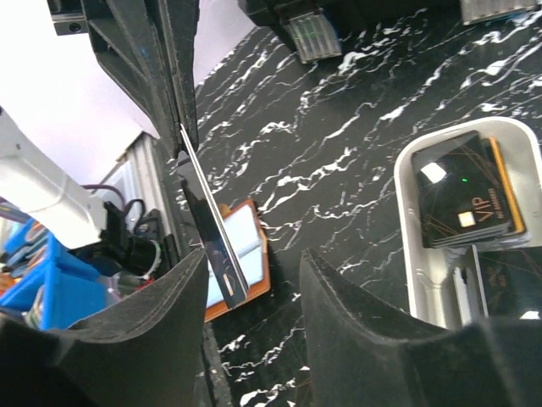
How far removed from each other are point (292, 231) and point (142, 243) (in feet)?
0.831

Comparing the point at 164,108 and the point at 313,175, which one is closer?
the point at 164,108

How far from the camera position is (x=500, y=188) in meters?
0.287

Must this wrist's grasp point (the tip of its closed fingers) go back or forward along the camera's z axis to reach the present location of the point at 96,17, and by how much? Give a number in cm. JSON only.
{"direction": "forward", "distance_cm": 2.9}

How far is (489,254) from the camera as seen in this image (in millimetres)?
285

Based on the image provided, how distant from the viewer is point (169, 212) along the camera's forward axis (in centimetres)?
64.1

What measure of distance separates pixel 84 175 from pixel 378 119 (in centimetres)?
66.1

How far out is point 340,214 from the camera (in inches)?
17.19

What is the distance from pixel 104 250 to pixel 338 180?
0.330 meters

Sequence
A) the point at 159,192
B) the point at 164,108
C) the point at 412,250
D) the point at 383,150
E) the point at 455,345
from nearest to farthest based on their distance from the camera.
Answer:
the point at 455,345, the point at 164,108, the point at 412,250, the point at 383,150, the point at 159,192

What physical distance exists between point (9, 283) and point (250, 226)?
2.244 ft

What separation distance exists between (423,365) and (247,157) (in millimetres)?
536

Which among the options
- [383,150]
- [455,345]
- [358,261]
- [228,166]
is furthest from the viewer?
[228,166]

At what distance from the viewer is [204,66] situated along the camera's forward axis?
731 millimetres

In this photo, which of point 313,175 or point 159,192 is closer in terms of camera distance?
point 313,175

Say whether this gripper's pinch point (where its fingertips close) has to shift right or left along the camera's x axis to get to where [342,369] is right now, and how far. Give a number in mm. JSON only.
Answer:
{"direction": "right", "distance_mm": 22}

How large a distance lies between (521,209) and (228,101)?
494 millimetres

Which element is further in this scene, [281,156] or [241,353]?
[281,156]

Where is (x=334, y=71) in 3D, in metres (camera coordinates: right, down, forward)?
(0.091, -0.189, 0.531)

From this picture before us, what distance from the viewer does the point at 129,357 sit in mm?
57

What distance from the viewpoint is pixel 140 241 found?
1.877 feet

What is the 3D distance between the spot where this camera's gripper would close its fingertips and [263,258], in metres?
0.308

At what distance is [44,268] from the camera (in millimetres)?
598

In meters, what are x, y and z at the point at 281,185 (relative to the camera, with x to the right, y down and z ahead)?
(0.014, -0.025, 0.508)

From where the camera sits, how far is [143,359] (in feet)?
0.208

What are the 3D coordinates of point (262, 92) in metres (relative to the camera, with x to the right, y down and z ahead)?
(-0.015, -0.184, 0.612)

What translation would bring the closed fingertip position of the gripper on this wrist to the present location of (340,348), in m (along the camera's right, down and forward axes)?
(0.021, 0.009, -0.074)
